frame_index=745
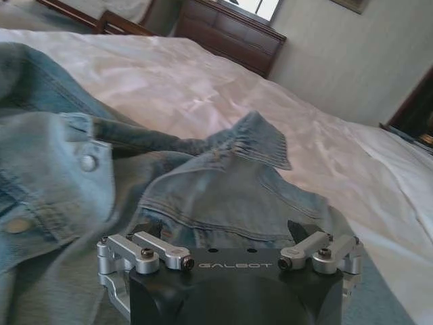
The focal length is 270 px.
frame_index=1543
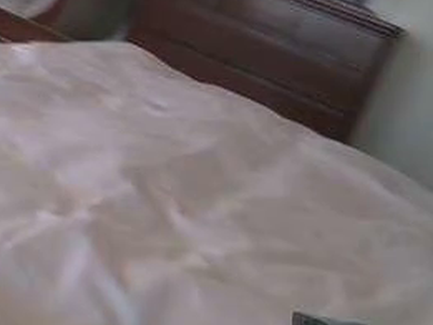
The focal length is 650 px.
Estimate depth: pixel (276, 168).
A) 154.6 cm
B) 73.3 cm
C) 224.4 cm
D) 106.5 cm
D)
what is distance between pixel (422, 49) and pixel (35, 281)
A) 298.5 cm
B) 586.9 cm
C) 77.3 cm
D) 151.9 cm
A)
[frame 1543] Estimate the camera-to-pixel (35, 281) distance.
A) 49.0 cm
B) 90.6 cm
A)
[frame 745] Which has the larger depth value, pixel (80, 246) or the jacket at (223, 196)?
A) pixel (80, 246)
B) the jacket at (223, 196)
B)
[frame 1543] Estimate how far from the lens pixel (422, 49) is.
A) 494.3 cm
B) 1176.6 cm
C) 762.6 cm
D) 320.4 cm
D)
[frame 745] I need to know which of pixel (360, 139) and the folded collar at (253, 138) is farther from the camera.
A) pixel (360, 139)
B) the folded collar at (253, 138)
A)
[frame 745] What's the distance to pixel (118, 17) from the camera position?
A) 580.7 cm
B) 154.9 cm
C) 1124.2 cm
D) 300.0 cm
B)
